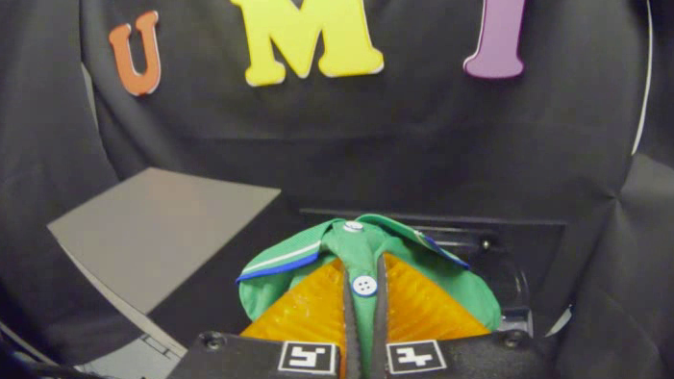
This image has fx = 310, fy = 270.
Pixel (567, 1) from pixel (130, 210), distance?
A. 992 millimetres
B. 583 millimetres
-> A. 992 millimetres
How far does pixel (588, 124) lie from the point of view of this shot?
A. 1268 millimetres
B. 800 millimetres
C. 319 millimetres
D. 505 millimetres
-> D. 505 millimetres
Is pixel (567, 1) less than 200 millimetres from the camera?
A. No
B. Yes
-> A. No
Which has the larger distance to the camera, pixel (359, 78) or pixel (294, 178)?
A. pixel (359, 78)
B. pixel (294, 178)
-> B. pixel (294, 178)
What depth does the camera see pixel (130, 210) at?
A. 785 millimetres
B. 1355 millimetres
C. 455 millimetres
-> C. 455 millimetres
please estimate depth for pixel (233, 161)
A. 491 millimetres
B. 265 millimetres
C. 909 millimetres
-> C. 909 millimetres
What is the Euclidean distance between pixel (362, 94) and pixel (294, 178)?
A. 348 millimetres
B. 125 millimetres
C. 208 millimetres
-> A. 348 millimetres
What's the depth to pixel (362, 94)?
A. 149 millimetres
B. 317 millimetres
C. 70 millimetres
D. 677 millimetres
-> D. 677 millimetres
